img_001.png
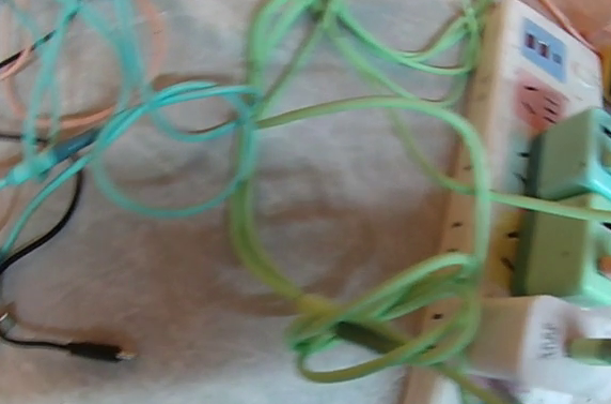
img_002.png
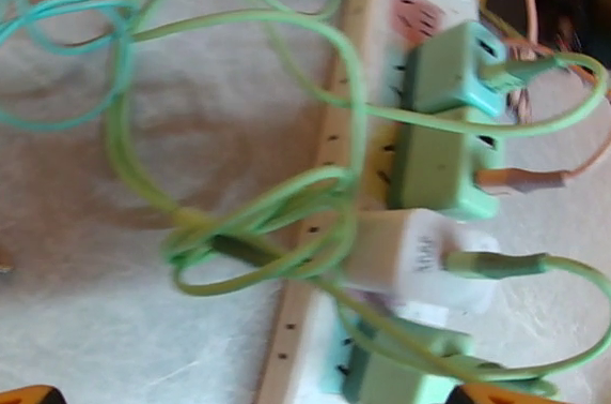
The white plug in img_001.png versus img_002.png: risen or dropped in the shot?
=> Dropped.
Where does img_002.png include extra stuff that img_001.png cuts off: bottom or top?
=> Bottom.
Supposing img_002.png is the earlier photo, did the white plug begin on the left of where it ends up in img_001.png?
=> Yes.
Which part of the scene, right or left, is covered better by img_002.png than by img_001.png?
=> Right.
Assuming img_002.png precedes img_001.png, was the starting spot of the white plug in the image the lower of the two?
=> No.
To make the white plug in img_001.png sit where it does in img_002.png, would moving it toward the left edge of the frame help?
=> Yes.
